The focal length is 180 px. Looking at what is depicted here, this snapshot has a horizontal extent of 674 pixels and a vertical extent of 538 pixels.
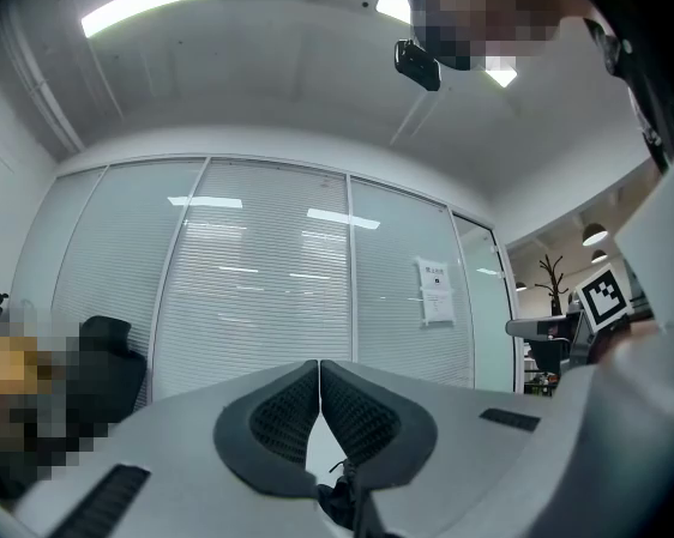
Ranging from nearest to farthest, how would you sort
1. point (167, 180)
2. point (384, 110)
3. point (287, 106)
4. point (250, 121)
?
point (167, 180) < point (250, 121) < point (287, 106) < point (384, 110)

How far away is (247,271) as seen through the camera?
86.9cm

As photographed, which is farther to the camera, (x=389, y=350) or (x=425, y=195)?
(x=425, y=195)

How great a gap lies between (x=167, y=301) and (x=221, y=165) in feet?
3.118

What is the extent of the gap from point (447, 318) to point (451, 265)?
434 millimetres

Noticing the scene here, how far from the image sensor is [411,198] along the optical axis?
4.756ft

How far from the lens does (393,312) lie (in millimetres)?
1053

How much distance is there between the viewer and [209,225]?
0.872m

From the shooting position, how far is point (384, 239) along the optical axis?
3.951 feet

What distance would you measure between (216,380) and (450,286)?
1.589m

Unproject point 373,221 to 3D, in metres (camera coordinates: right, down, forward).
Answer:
(0.254, -0.331, 1.224)

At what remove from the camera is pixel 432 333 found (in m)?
1.093

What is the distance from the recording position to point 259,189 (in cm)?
104.1

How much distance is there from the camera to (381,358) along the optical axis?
0.939 meters

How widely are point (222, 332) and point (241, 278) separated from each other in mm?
285

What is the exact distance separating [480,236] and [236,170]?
2.327m

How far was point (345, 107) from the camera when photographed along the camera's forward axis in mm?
1569

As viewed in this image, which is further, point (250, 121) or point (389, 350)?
point (250, 121)

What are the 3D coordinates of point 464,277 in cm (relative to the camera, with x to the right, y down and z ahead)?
(106.4, 6.6, 135.8)

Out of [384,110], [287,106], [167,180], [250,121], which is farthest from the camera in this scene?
[384,110]

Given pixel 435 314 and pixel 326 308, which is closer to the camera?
pixel 326 308

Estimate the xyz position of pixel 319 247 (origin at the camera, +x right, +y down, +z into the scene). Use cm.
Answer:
(-10.0, -12.6, 103.7)

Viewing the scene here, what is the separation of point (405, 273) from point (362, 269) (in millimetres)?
316
